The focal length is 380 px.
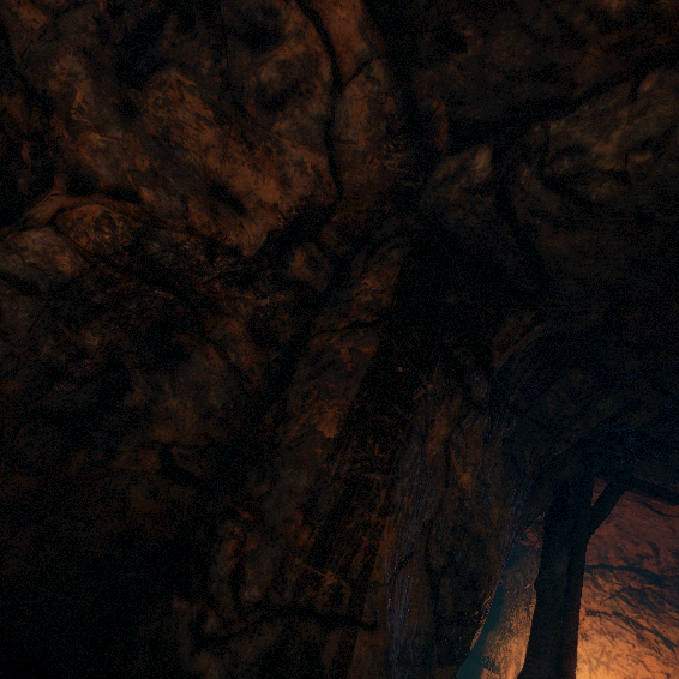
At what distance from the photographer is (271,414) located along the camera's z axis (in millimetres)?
3282

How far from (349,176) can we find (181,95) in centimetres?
166

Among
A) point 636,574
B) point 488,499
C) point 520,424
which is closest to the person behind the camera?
point 488,499

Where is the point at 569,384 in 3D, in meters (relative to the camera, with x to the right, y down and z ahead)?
(3.09, 0.62, 5.18)

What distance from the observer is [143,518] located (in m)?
3.02

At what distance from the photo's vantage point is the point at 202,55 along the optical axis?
3615 millimetres

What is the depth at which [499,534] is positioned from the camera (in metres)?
4.72

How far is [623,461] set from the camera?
574 centimetres

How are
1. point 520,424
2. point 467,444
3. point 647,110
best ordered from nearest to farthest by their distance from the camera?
1. point 647,110
2. point 467,444
3. point 520,424

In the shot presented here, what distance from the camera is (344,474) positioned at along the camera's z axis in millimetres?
2914

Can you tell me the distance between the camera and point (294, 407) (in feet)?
10.7

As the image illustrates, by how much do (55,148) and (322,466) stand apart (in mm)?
3156

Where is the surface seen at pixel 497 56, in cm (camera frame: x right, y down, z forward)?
(137, -244, 346)

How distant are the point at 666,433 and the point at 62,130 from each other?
7513 millimetres

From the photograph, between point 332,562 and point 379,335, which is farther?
point 379,335

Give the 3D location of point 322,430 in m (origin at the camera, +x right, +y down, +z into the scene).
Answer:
(-0.14, 0.73, 3.02)

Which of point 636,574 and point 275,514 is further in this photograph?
point 636,574

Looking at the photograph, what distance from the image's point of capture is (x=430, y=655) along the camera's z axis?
4.31m

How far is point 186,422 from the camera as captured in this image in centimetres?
345

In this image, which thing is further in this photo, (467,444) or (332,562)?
(467,444)

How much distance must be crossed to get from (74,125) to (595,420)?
6.43 m

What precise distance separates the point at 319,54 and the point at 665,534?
1060 centimetres

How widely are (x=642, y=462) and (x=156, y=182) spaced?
287 inches
